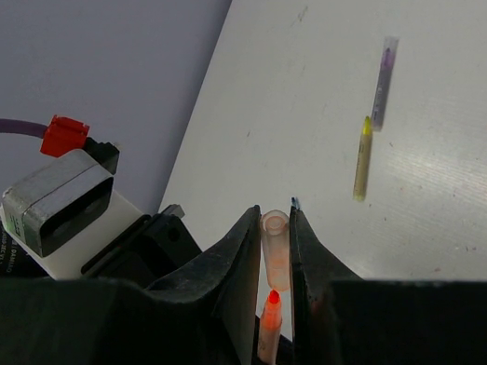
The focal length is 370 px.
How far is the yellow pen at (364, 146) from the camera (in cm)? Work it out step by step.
Actual size: about 10.5 cm
Edge pixels: (358, 200), (368, 116)
Apparent size = sqrt((368 - 358)^2 + (200 - 116)^2) = 85 px
Depth = focal length * actual size / apparent size = 370 * 10.5 / 85 = 45.7 cm
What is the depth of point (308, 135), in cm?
53.0
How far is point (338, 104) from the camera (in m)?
0.502
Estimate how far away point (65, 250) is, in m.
0.191
